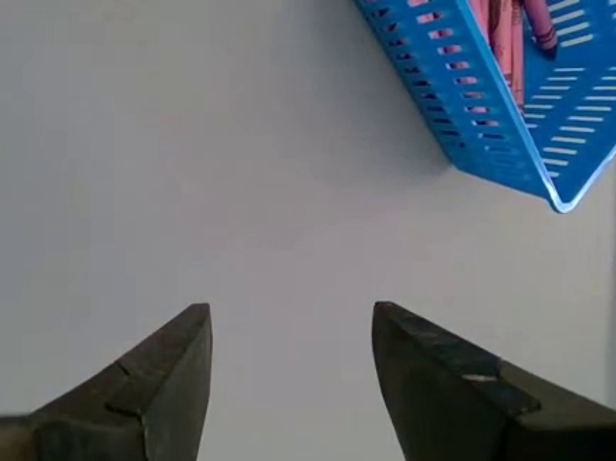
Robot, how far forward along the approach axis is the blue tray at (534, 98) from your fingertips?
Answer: 6in.
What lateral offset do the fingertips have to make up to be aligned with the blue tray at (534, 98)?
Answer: Right: 5in.
